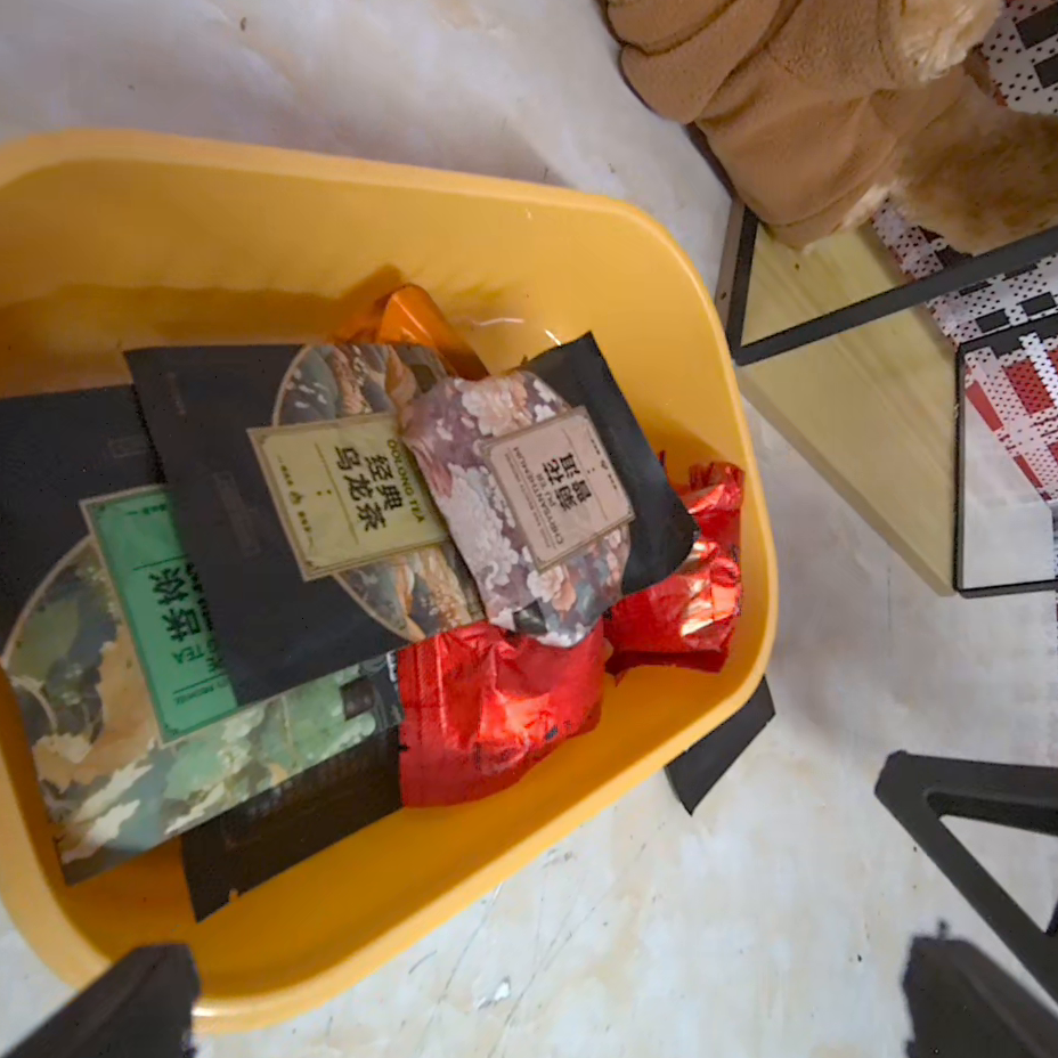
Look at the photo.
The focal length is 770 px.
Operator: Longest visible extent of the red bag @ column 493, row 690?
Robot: 5.9 centimetres
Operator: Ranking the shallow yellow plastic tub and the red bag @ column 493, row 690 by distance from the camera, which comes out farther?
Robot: The red bag
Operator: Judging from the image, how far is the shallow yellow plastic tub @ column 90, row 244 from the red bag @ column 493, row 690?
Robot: 13.9 centimetres
